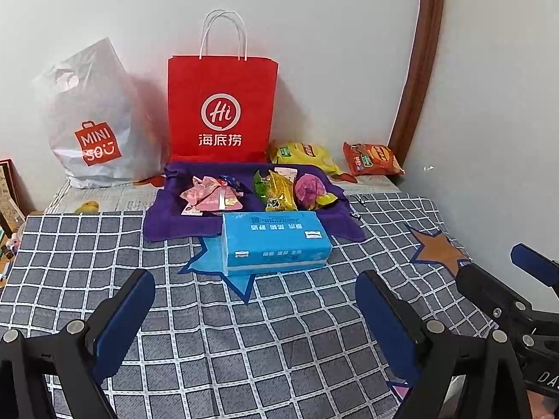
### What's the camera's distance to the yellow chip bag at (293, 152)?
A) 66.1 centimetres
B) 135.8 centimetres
A

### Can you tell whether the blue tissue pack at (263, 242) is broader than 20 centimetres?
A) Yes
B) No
B

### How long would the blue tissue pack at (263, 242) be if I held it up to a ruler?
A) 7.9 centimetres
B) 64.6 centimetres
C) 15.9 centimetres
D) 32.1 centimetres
C

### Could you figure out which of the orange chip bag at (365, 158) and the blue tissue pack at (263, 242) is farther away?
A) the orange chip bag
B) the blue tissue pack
A

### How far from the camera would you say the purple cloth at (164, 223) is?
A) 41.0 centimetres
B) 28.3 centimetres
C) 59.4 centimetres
A

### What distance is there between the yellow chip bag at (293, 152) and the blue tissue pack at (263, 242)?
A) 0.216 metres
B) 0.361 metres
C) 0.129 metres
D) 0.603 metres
B

